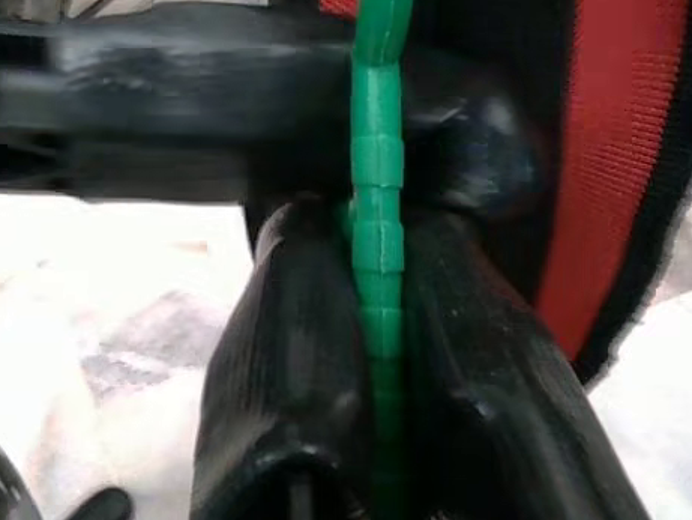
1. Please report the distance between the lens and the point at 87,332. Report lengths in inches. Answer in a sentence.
From the lens, the point at 87,332 is about 34.0 in away.
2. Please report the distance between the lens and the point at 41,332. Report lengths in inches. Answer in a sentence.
From the lens, the point at 41,332 is about 33.8 in away.
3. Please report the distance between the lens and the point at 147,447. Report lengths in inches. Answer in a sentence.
From the lens, the point at 147,447 is about 30.9 in away.
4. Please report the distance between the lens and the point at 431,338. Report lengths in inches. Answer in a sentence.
From the lens, the point at 431,338 is about 2.4 in away.
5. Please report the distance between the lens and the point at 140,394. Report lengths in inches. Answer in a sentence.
From the lens, the point at 140,394 is about 32.4 in away.
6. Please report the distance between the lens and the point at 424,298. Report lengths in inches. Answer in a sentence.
From the lens, the point at 424,298 is about 2.5 in away.
